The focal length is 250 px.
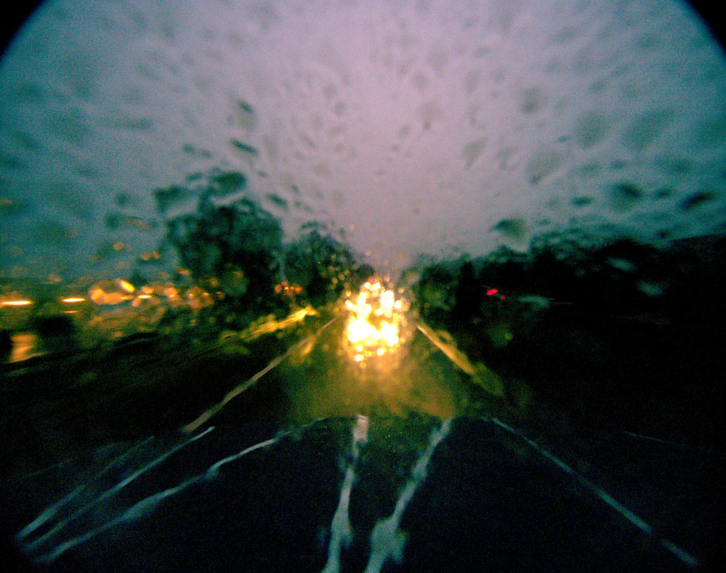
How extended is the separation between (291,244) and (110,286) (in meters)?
32.8

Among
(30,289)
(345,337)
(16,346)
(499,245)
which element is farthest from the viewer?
(499,245)

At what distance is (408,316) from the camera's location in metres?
14.2

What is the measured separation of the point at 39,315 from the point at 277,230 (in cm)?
3835

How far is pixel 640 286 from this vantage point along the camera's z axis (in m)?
12.5

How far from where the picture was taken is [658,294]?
1171cm

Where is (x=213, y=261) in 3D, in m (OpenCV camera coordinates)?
(-6.35, -1.17, 10.70)

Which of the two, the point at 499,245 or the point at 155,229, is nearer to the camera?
the point at 155,229

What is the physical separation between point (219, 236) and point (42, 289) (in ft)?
118

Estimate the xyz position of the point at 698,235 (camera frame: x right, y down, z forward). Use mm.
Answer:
(13184, -2146, 10075)

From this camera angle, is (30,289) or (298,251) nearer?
(298,251)

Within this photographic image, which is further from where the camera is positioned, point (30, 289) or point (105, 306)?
point (105, 306)

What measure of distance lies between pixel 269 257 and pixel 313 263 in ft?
40.3

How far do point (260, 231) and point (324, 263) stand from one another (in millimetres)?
12469

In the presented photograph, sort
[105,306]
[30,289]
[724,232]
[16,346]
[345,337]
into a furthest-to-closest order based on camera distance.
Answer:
[105,306] > [30,289] > [16,346] > [724,232] > [345,337]

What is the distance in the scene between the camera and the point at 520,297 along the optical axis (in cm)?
2564

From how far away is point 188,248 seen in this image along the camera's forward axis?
31.6 ft

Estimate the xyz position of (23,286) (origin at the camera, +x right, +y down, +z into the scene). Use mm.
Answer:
(-45114, -447, 33768)

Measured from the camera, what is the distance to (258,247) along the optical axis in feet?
40.2

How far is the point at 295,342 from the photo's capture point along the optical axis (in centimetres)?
824

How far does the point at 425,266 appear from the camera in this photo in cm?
1556

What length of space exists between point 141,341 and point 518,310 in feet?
80.1

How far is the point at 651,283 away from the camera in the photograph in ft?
39.6
